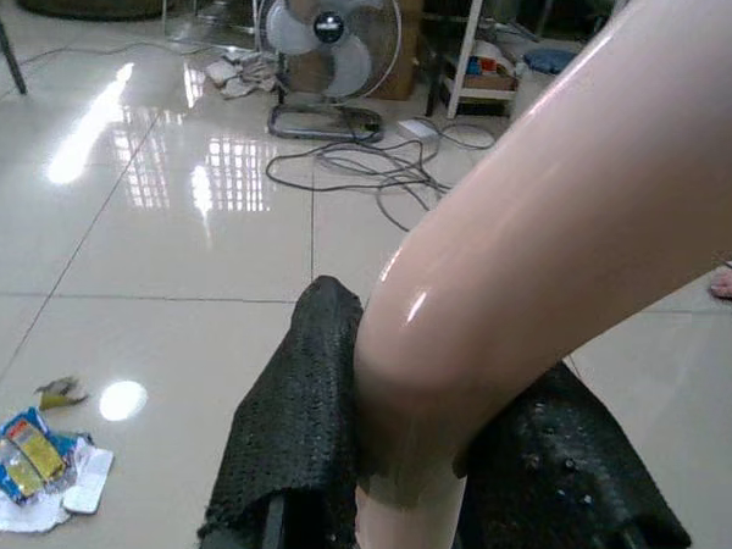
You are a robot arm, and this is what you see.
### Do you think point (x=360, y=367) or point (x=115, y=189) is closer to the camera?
Point (x=360, y=367).

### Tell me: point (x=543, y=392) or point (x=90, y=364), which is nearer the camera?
Point (x=543, y=392).

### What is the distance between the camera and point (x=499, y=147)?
6.2 cm.

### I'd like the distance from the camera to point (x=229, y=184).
130.5 cm.

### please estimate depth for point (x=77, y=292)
96.5 cm.

